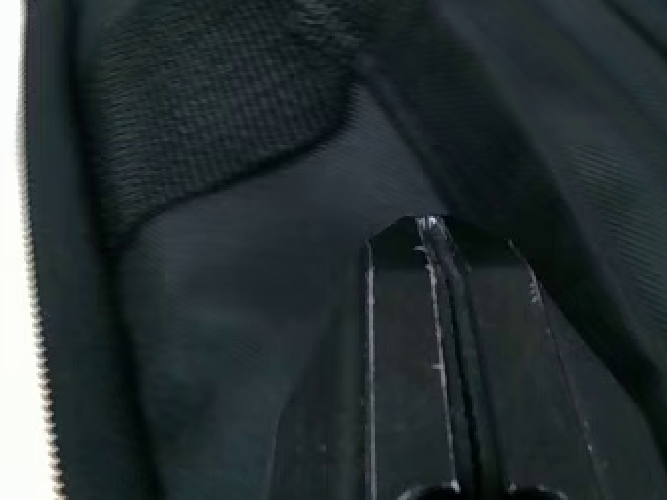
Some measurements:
> Which is more close to camera, the spot at (474, 341) or the woven black strap located at (220, 65)?
spot at (474, 341)
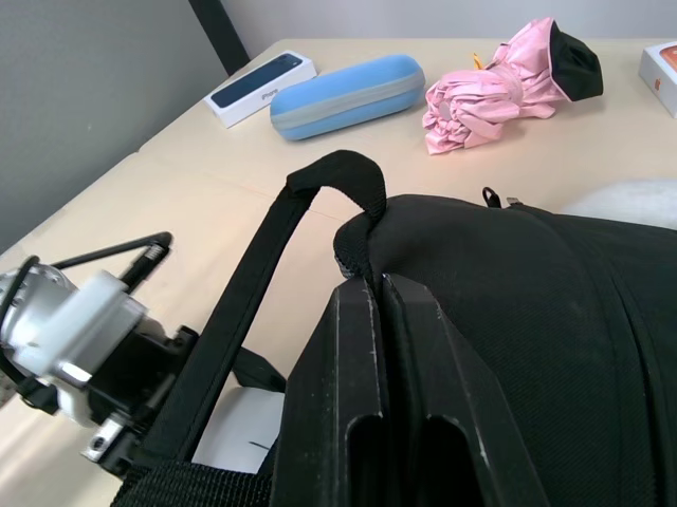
> Which is more close to camera, the handle located at (277, 239) or the spot at (597, 80)?
handle located at (277, 239)
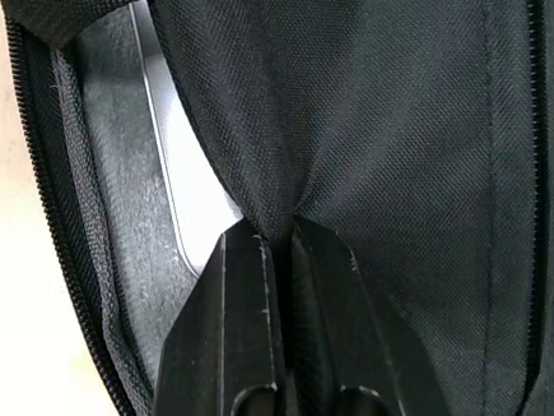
> Which is more close to camera, the spot at (69, 105) or the spot at (394, 391)?
spot at (394, 391)
